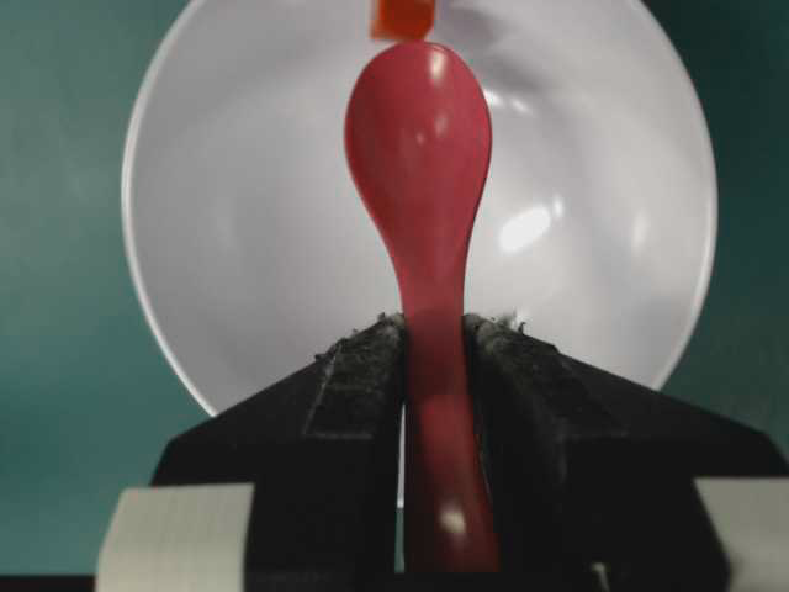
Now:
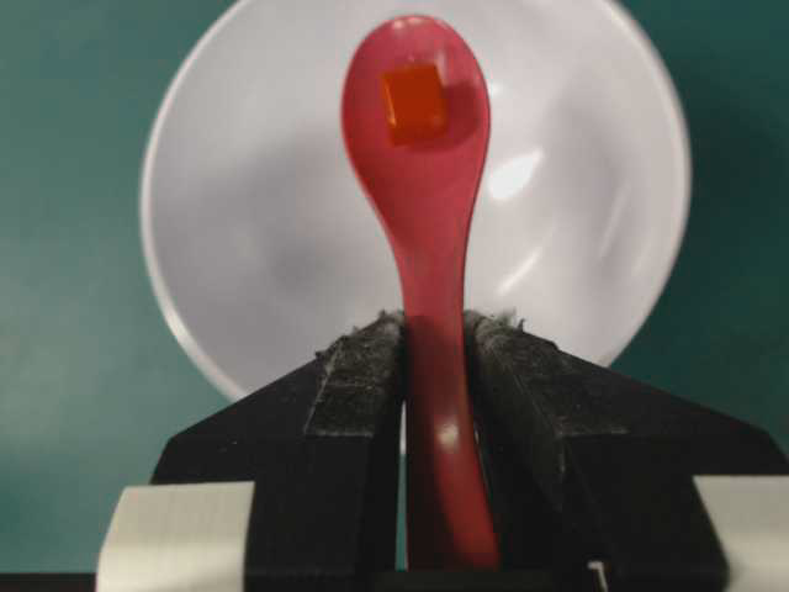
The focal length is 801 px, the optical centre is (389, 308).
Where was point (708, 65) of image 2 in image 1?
[752, 25]
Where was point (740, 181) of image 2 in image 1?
[767, 171]
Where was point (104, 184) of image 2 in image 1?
[77, 131]
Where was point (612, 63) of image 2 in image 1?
[639, 87]
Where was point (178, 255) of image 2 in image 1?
[169, 292]
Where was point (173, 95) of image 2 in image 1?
[143, 119]
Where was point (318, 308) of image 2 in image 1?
[316, 310]
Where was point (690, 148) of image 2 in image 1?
[719, 128]
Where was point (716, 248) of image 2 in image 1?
[731, 244]
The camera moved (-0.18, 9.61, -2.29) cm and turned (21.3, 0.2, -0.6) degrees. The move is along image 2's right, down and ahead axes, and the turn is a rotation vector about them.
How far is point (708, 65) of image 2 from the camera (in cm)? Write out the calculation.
Match in image 1: (752, 25)
Lens distortion: small
Corrected for the turn = (752, 25) rotated by (-21.3, -0.2, 0.6) degrees = (730, 337)
Disparity in y = 337 − 65 = 272 px
Pixels from centre = 337 − 308 = 29 px
Depth = (focal length × move down − pixels from centre × move ahead) ÷ disparity = (801 × 9.61 − 29 × (-2.29)) ÷ 272 = (7697.61 − (-66.41)) ÷ 272 = 7764.02 ÷ 272 = 28.5 cm
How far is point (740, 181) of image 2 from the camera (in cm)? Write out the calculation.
Match in image 1: (767, 171)
Lens distortion: small
Corrected for the turn = (767, 171) rotated by (-21.3, -0.2, 0.6) degrees = (766, 476)
Disparity in y = 476 − 181 = 295 px
Pixels from centre = 476 − 308 = 168 px
Depth = (focal length × move down − pixels from centre × move ahead) ÷ disparity = (801 × 9.61 − 168 × (-2.29)) ÷ 295 = (7697.61 − (-384.72)) ÷ 295 = 8082.33 ÷ 295 = 27.4 cm
